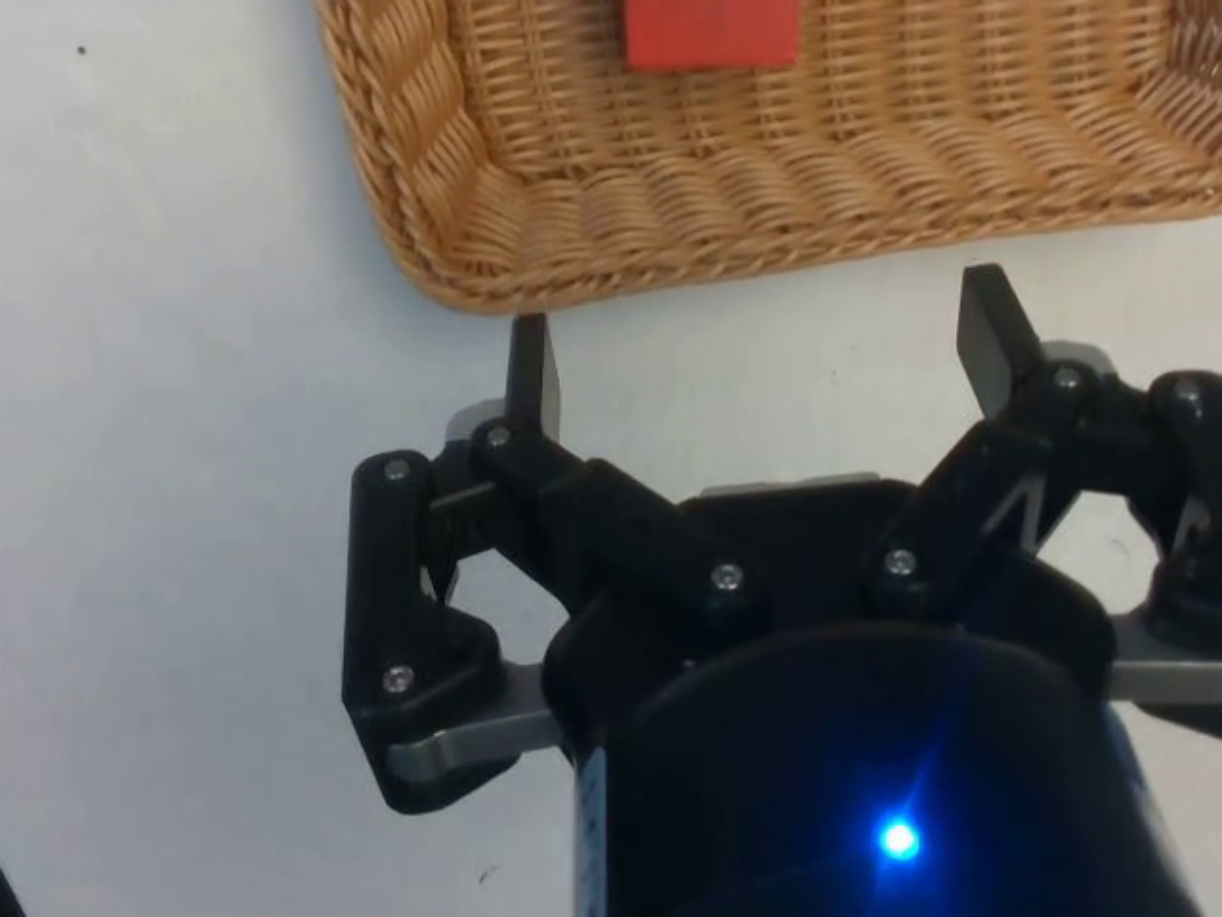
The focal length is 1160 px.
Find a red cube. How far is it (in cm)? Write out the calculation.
Position in the image: (673, 33)
Endpoints: (629, 35), (799, 35)
Span in pixels = 799 - 629 = 170 px
True span ≈ 5.0 cm
Depth = focal length × true span / span in pixels = 1160 × 5.0 / 170 = 34.1 cm
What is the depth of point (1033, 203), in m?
0.37
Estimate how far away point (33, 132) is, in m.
0.41
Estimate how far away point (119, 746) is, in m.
0.54
